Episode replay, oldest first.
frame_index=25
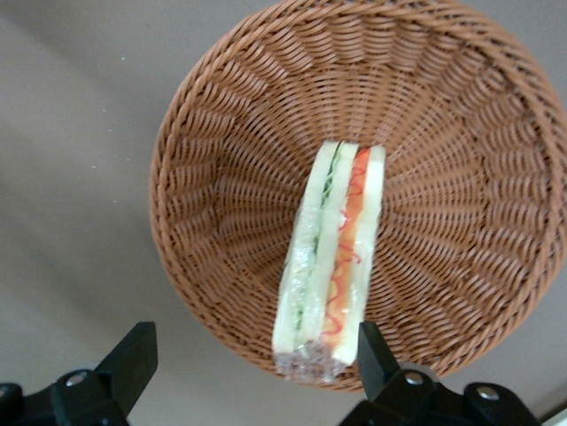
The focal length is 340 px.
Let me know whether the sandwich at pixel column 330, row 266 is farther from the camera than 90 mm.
yes
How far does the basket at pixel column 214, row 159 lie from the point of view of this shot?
roughly 286 mm
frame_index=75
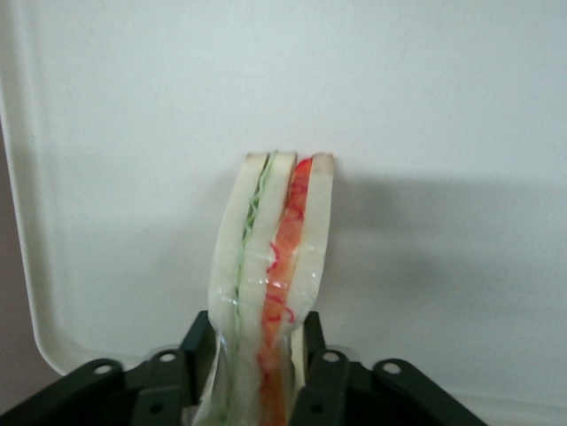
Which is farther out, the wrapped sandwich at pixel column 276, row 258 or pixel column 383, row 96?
pixel column 383, row 96
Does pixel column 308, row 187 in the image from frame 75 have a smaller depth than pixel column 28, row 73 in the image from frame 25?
yes
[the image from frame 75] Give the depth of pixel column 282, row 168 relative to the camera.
roughly 177 mm
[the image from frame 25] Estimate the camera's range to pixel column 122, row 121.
roughly 299 mm
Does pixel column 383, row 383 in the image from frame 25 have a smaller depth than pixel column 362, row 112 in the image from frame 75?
yes
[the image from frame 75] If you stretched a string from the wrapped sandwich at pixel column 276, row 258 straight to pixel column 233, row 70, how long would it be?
roughly 102 mm
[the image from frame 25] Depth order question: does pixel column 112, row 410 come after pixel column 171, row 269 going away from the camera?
no
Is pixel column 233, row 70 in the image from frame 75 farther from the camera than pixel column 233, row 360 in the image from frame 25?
no
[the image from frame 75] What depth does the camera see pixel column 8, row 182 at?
roughly 210 mm
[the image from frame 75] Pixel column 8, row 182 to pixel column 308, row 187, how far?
roughly 186 mm
